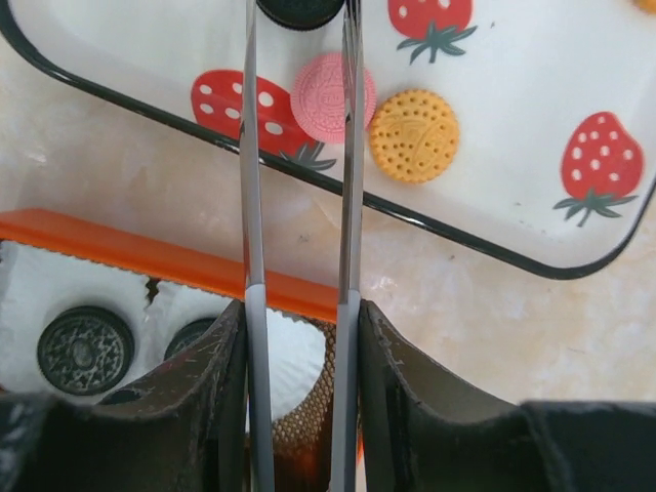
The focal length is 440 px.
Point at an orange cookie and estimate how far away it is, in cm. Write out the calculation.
Location: (414, 125)
Endpoints: (414, 89), (414, 182)
Size in the image = 182 − 89 = 93 px
Physical size ≈ 4.8 cm
Depth = focal length × physical size / size in the image = 440 × 4.8 / 93 = 22.7 cm
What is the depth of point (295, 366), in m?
0.243
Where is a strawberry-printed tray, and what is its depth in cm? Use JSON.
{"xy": [568, 79], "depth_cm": 24.7}
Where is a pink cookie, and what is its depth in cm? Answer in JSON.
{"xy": [318, 89], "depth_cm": 22.9}
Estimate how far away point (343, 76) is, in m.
0.224
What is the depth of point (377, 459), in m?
0.097
